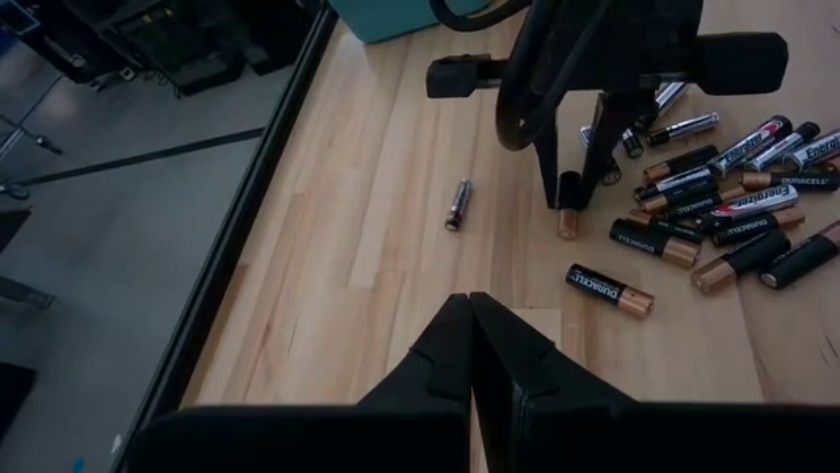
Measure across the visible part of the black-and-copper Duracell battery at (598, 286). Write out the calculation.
Real size ≈ 4.9 cm
Endpoints: (567, 273), (651, 309)
Size in the image = √((651 - 567)² + (309 - 273)²) = 91 px
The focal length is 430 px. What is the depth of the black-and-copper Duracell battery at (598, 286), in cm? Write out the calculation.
Distance from the camera = focal length × real size / size in the image = 430 × 4.9 / 91 = 23.2 cm
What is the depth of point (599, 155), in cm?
25.9
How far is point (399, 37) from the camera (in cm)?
49.6
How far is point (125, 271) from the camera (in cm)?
196.0
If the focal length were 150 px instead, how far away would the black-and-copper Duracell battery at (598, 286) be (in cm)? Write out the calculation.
Distance from the camera = focal length × real size / size in the image = 150 × 4.9 / 91 = 8.1 cm
